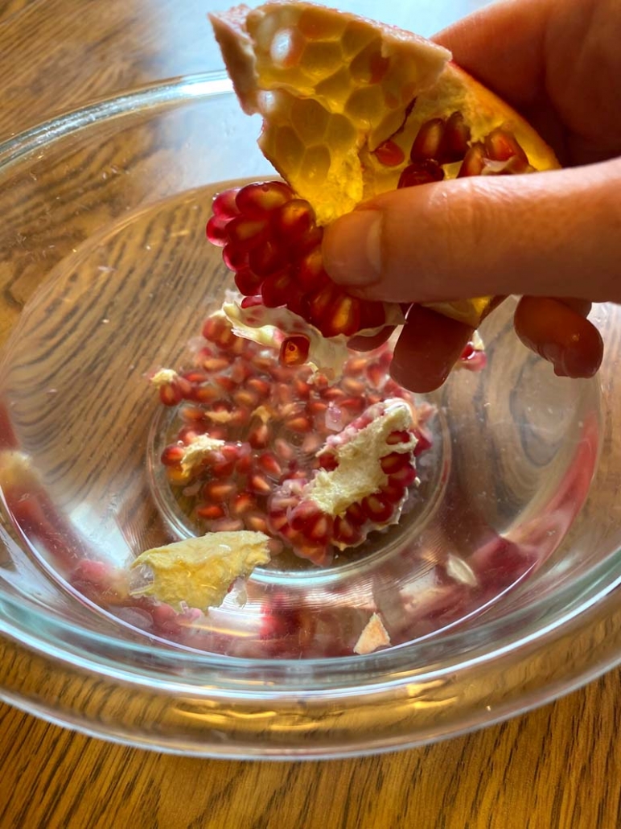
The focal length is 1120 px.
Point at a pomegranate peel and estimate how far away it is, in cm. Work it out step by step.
Position in the image: (200, 567)
Endpoints: (131, 591), (269, 548)
Apparent span = sqrt((269 - 131)**2 + (591 - 548)**2) = 145 px
Physical span ~ 4.7 cm
Depth = focal length * physical span / apparent span = 1120 * 4.7 / 145 = 36.3 cm
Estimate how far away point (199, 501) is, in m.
0.407
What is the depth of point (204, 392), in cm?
43.2
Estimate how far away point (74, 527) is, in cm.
39.1
